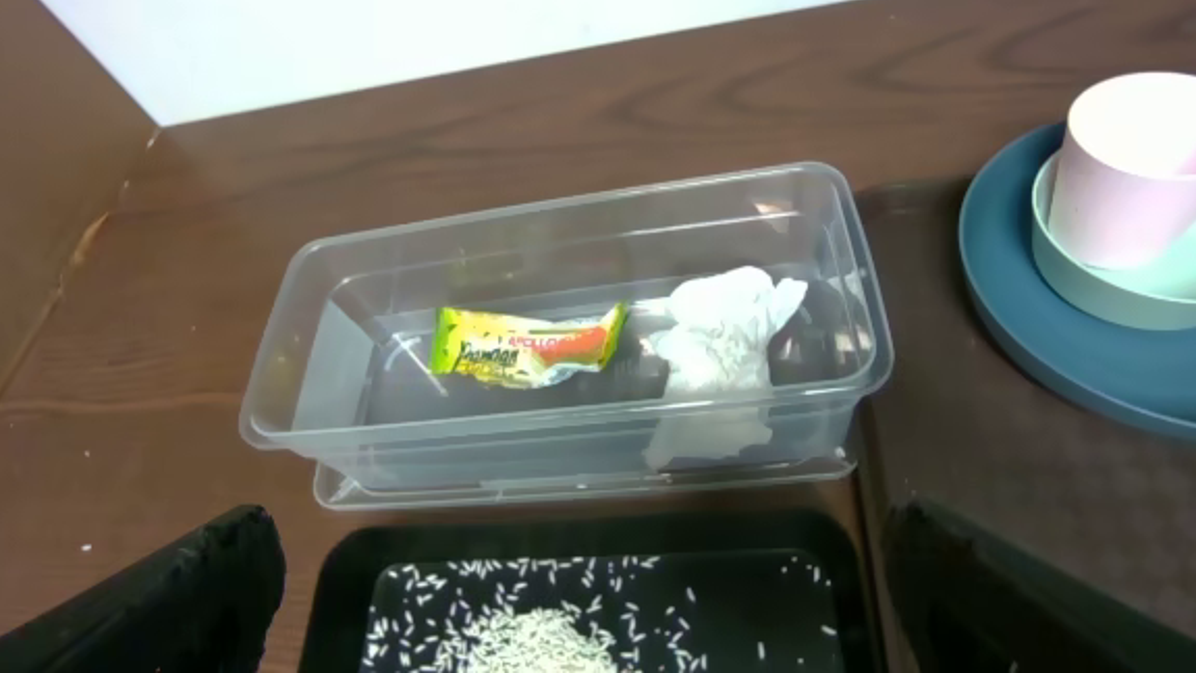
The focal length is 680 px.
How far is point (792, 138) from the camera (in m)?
0.501
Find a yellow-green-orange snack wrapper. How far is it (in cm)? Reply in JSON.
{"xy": [528, 347], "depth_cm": 42.2}
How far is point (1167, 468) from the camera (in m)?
0.321
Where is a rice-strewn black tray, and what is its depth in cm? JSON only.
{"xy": [750, 622], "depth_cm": 32.7}
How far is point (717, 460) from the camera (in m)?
0.354
